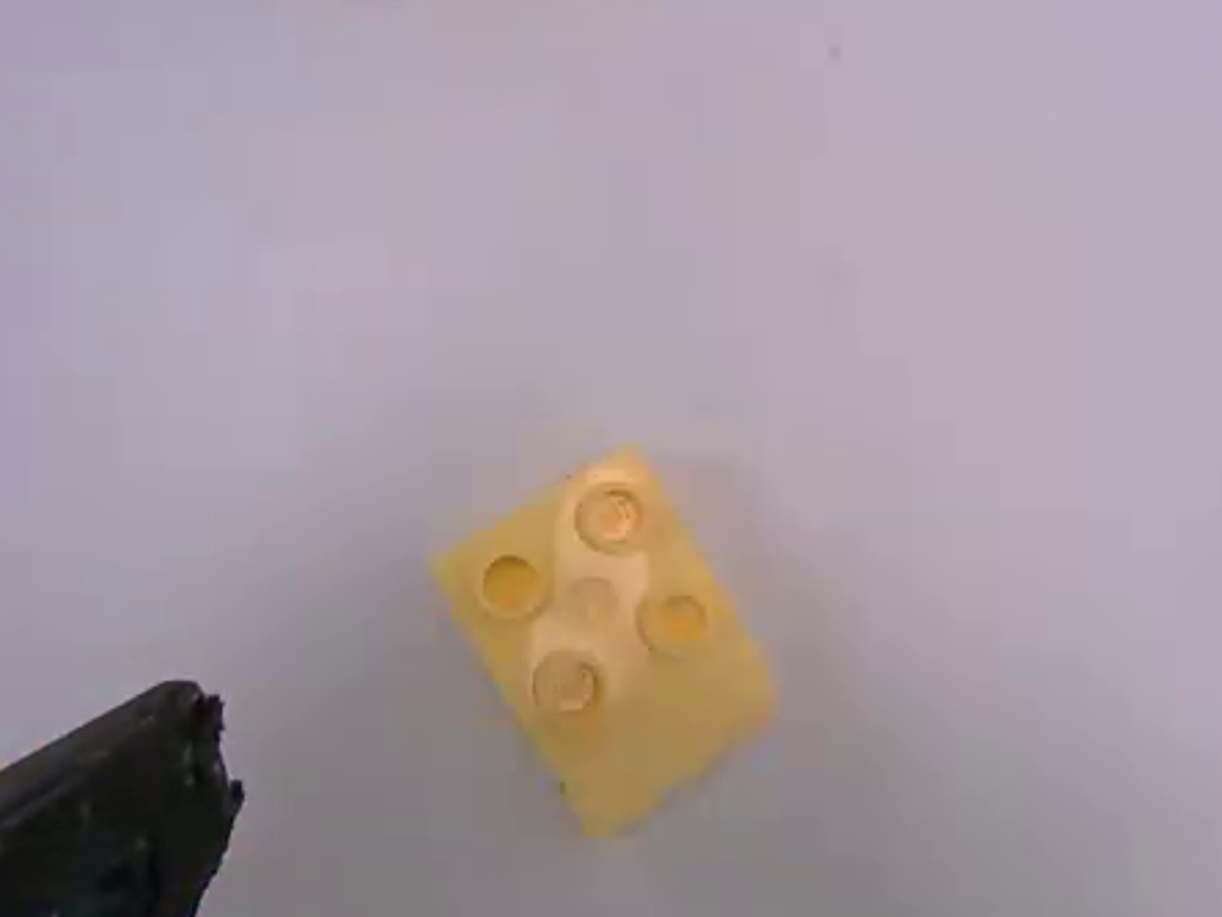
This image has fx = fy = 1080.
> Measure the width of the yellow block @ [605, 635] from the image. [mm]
It's about 31 millimeters across.
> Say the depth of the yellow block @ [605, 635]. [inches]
The camera is 5.6 inches from the yellow block @ [605, 635].
